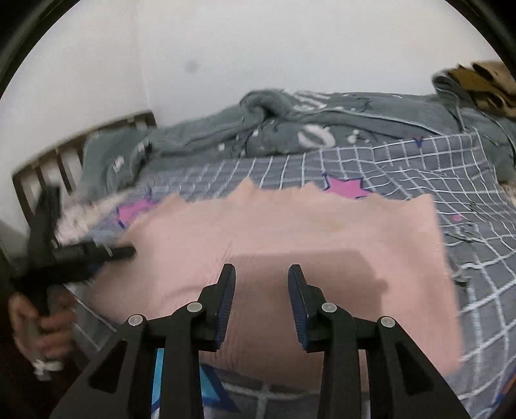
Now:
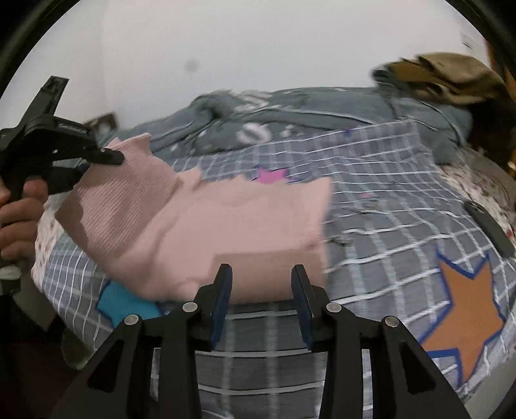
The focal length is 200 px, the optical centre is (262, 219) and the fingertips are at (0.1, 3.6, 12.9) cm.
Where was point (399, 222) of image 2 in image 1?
[497, 252]
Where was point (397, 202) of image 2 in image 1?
[488, 227]
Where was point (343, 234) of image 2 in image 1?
[461, 270]
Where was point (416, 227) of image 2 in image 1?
[510, 258]
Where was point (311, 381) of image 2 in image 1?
out of view
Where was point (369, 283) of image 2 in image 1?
[485, 330]
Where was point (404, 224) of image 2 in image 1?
[501, 255]
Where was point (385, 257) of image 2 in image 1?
[496, 297]
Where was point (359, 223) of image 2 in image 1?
[468, 254]
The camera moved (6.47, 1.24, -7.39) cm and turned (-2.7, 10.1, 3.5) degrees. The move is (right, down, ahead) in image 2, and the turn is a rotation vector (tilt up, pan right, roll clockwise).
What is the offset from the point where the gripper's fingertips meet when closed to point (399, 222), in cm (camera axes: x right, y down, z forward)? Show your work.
Match in image 1: (497, 252)
Lens distortion: too large to triangulate
Depth by eye ≈ 20.9 cm
Right of the camera ≈ 17.4 cm
Down from the camera ≈ 0.3 cm
From the fingertips = (right, down, depth) - fingertips = (17.4, 0.3, 20.9) - (0.1, 3.6, 12.9) = (17.3, -3.3, 8.0) cm
Between the fingers? no
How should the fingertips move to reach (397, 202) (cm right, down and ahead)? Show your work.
Match in image 1: (488, 227)
Lens distortion: too large to triangulate
Depth by eye ≈ 25.2 cm
Right of the camera ≈ 20.5 cm
Down from the camera ≈ -2.7 cm
From the fingertips = (right, down, depth) - fingertips = (20.5, -2.7, 25.2) - (0.1, 3.6, 12.9) = (20.4, -6.3, 12.3) cm
Between the fingers? no
